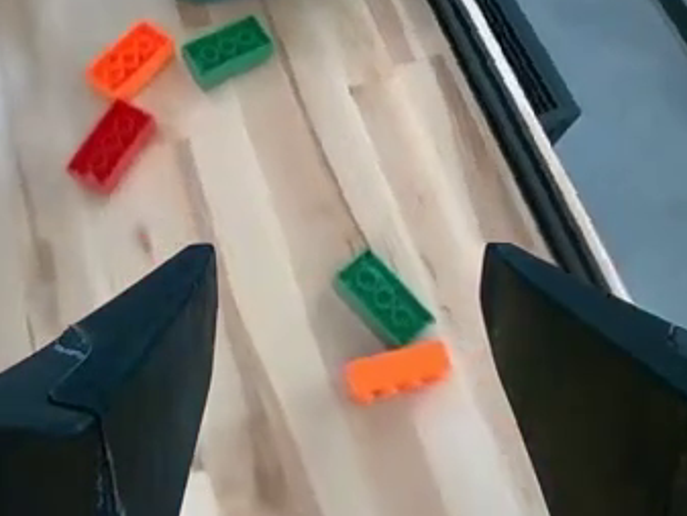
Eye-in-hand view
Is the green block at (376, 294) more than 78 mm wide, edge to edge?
Nope
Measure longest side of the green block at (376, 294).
64 mm
